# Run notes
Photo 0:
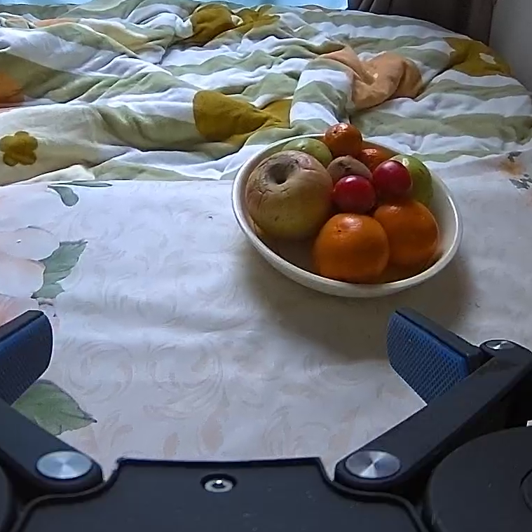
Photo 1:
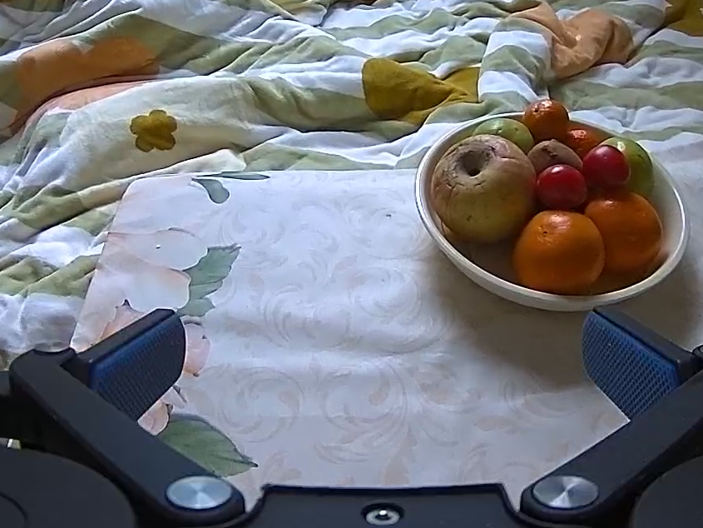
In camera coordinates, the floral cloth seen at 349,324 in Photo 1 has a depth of 367 mm.
